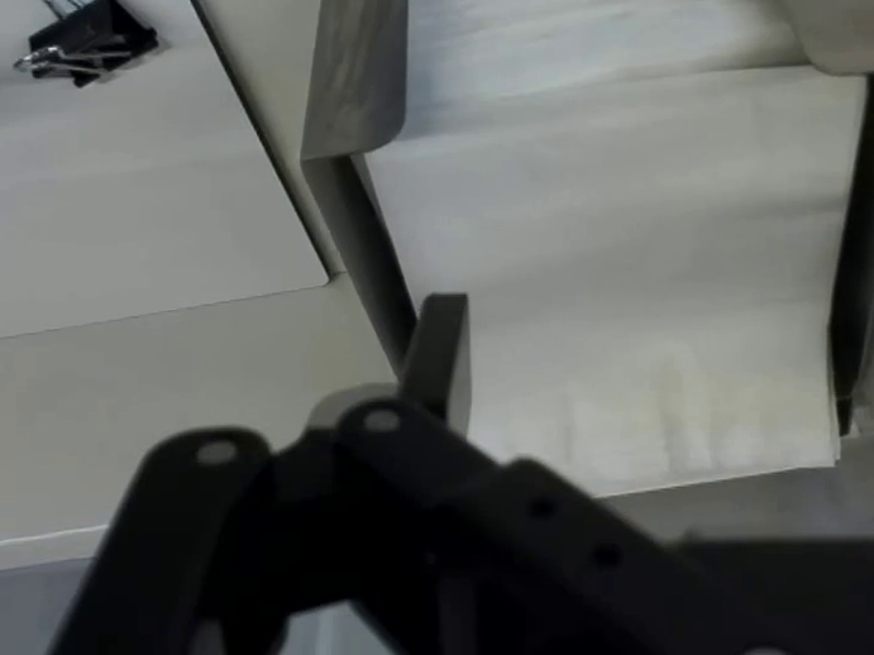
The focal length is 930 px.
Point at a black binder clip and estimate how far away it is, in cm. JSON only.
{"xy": [95, 39], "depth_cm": 28.1}
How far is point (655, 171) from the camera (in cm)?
23.4
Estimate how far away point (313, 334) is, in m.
0.382
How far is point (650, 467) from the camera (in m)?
0.303
